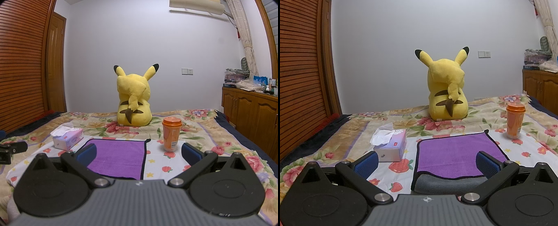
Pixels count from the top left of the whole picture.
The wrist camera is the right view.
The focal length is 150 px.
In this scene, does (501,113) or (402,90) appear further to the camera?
(402,90)

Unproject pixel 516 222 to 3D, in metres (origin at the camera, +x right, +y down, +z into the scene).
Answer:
(0.034, 0.040, 0.036)

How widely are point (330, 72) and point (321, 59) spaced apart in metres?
1.016

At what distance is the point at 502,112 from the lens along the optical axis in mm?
859

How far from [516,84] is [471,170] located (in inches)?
74.18

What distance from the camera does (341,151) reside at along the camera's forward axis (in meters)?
0.576

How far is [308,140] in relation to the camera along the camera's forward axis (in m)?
0.588

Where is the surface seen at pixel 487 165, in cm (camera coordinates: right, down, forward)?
(5.6, 4.3, 11.0)

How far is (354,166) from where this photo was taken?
0.101 meters

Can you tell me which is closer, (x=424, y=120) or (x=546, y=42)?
(x=424, y=120)

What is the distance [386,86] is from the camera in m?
1.821

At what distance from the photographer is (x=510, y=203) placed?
0.153ft

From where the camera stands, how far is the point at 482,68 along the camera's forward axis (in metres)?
1.725

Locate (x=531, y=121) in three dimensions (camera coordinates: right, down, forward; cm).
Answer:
(60.2, 4.4, 65.4)

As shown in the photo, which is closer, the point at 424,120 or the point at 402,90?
the point at 424,120

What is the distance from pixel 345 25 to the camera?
159.0cm

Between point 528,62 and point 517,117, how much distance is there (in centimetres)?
166.7

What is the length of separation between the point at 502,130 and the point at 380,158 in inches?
20.66

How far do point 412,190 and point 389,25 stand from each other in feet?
5.945

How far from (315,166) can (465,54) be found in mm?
984

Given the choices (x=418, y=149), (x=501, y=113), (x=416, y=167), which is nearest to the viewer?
(x=416, y=167)

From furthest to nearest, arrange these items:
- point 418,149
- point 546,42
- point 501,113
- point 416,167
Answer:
point 546,42, point 501,113, point 418,149, point 416,167

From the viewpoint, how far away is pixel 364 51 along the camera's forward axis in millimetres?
1699
